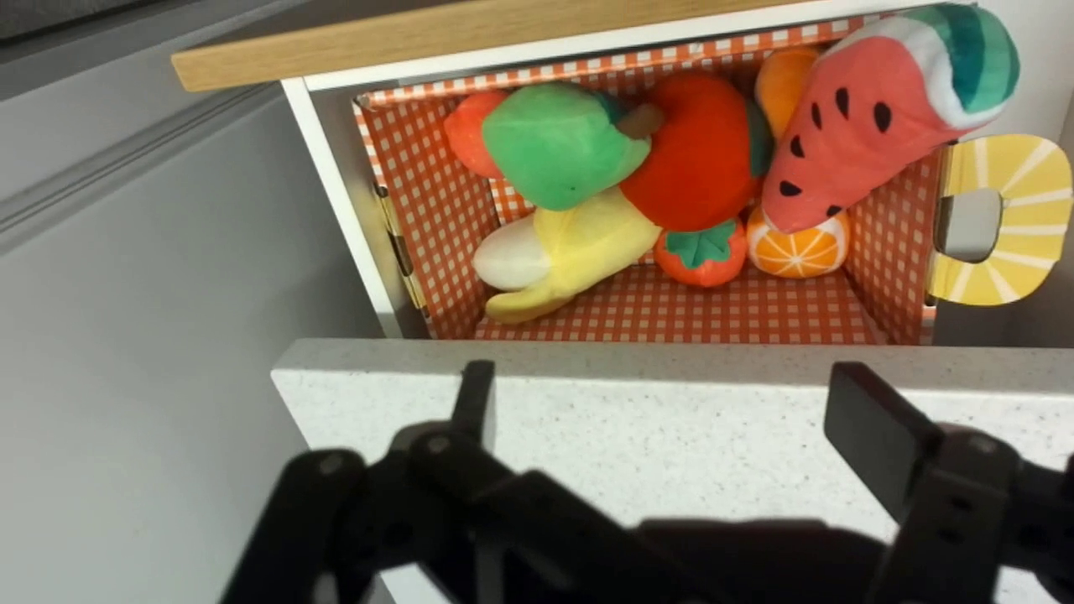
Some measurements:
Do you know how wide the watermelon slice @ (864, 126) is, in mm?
It measures about 50 mm.
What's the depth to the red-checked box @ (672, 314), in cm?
It's roughly 37.9 cm from the lens.
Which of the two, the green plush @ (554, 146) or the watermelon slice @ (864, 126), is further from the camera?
The green plush is the farther one.
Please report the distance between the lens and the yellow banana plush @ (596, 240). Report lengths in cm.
The yellow banana plush @ (596, 240) sits about 35.8 cm away.
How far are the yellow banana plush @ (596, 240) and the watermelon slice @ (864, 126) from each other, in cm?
Straight line: 16.8 cm.
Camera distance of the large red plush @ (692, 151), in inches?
Roughly 11.4 in from the viewpoint.
